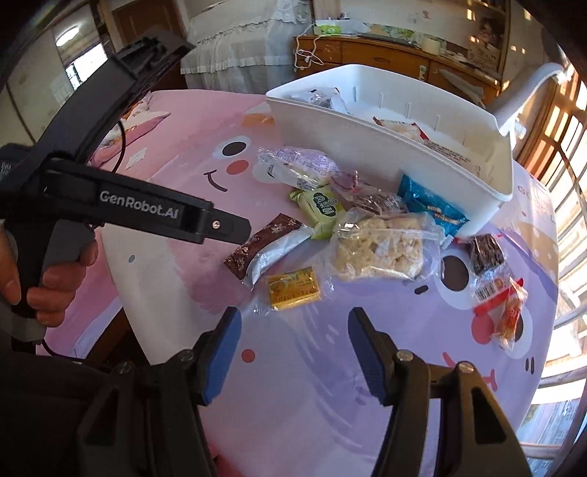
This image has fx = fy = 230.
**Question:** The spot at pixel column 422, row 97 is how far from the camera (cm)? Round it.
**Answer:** 28 centimeters.

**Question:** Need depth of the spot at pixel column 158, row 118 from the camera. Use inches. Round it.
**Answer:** Approximately 33 inches.

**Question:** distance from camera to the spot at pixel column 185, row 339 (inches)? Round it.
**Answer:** I'd say 7 inches.

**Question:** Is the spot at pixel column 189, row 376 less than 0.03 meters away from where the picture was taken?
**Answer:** no

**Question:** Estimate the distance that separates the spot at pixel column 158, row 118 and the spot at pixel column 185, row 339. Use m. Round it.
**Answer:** About 1.16 meters, straight-line.

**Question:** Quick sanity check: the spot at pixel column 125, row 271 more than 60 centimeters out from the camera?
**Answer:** no

